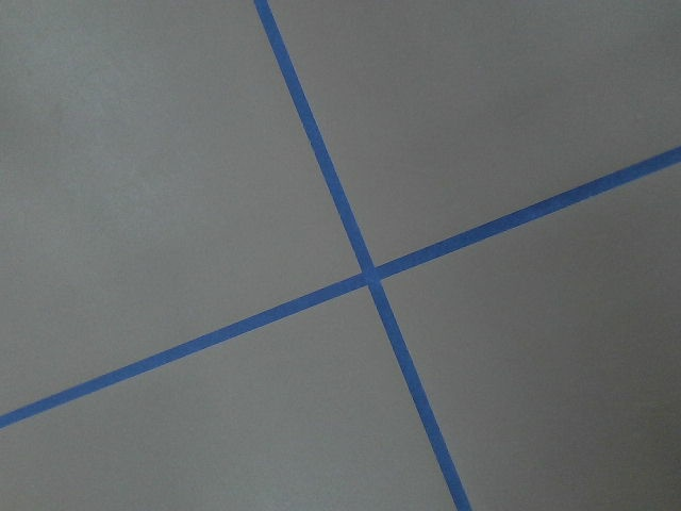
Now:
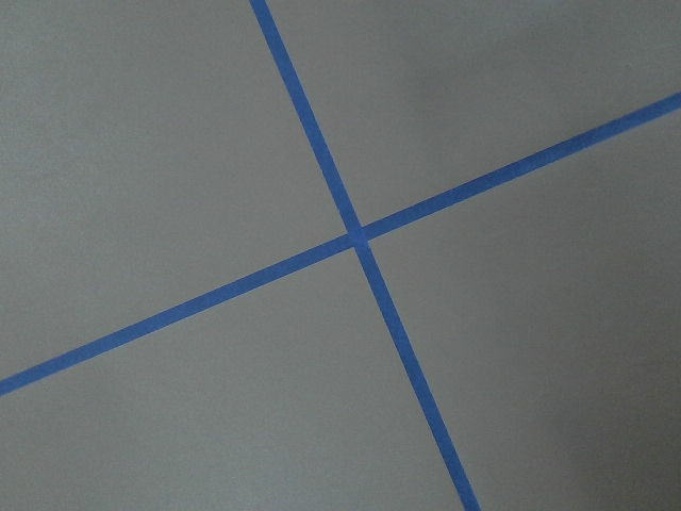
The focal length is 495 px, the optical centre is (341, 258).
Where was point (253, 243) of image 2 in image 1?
[280, 279]
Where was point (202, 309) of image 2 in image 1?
[235, 335]
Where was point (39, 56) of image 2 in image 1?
[109, 117]
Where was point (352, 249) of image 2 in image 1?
[366, 287]
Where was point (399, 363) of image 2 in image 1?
[408, 394]
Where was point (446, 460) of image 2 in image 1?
[450, 488]
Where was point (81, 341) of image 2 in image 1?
[135, 358]
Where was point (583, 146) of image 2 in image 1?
[589, 195]
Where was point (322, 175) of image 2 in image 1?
[341, 219]
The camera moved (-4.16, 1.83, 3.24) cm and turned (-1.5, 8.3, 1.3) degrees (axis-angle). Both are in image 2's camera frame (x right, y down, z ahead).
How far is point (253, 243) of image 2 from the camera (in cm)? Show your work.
Same point in image 1: (280, 279)
Lens distortion: small
Corrected for the turn = (280, 279) rotated by (1.5, -8.3, -1.3) degrees = (206, 269)
Parallax in x = 206 - 253 = -47 px
Pixels from centre = 206 - 341 = -135 px
Depth = (focal length × move right - pixels from centre × move ahead) / parallax = (495 × (-4.16) - (-135) × 3.24) / (-47) = (-2059.2 - (-437.4)) / (-47) = -1621.8 / (-47) = 34.5 cm
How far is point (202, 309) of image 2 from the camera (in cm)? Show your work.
Same point in image 1: (235, 335)
Lens distortion: small
Corrected for the turn = (235, 335) rotated by (1.5, -8.3, -1.3) degrees = (159, 328)
Parallax in x = 159 - 202 = -43 px
Pixels from centre = 159 - 341 = -182 px
Depth = (focal length × move right - pixels from centre × move ahead) / parallax = (495 × (-4.16) - (-182) × 3.24) / (-43) = (-2059.2 - (-589.68)) / (-43) = -1469.52 / (-43) = 34.2 cm
